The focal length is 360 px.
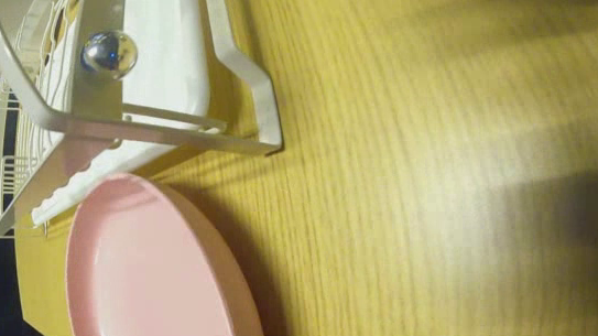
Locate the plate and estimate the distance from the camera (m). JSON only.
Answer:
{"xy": [154, 292], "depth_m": 0.185}

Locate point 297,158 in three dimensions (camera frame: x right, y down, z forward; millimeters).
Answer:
(0, -4, 138)

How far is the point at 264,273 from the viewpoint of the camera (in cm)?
13.9

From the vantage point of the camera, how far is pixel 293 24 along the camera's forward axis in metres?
0.149

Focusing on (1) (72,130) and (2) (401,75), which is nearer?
(1) (72,130)

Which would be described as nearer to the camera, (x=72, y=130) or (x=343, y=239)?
(x=72, y=130)

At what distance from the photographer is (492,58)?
3.77 inches

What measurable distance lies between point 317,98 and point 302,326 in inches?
3.87

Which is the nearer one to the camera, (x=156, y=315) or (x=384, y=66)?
(x=384, y=66)

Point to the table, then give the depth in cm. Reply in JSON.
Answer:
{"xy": [480, 137], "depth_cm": 9.7}

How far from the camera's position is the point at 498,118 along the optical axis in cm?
9.4

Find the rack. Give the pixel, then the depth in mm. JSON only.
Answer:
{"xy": [128, 49], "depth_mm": 92}

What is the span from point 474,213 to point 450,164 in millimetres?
17

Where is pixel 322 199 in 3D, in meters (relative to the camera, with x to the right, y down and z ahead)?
(0.008, 0.013, 0.127)

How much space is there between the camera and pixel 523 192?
8.6cm

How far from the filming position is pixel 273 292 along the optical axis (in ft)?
0.441

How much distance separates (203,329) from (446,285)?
119mm

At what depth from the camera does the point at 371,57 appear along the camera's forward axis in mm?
123

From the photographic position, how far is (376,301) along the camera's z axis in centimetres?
10.8
